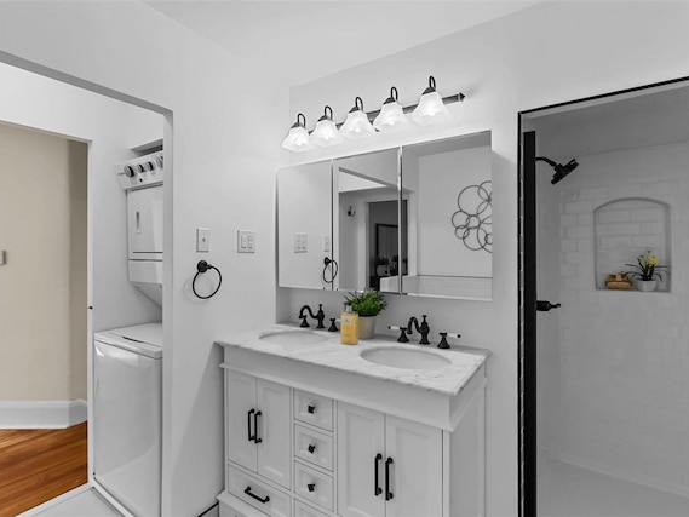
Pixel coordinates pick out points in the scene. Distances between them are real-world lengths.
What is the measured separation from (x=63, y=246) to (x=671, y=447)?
167 inches

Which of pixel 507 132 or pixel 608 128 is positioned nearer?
pixel 507 132

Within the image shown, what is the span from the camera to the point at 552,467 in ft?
7.74

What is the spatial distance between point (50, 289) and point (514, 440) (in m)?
3.31

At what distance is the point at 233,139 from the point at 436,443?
1.68m

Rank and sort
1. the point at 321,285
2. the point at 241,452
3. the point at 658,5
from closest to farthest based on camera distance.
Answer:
the point at 658,5, the point at 241,452, the point at 321,285

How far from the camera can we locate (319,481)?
5.20ft

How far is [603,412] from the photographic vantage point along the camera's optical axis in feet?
7.64

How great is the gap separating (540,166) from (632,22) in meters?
0.96

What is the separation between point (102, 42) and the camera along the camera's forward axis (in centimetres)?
144

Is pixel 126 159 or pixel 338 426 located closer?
pixel 338 426

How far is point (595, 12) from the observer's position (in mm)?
1524

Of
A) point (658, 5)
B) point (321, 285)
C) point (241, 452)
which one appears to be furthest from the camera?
point (321, 285)

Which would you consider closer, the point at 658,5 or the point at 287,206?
the point at 658,5

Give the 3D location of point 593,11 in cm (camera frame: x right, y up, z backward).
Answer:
(97, 96, -153)

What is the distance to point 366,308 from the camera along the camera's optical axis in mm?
1935

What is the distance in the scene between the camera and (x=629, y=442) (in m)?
2.26

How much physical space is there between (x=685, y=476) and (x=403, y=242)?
1992 mm

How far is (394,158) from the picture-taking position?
1921mm

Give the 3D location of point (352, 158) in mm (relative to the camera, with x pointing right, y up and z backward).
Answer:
(44, 535, -2064)

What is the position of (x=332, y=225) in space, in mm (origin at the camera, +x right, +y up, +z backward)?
(-68, 182, -2153)

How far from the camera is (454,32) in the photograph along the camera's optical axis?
1824 mm

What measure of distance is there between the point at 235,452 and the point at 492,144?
1879 mm
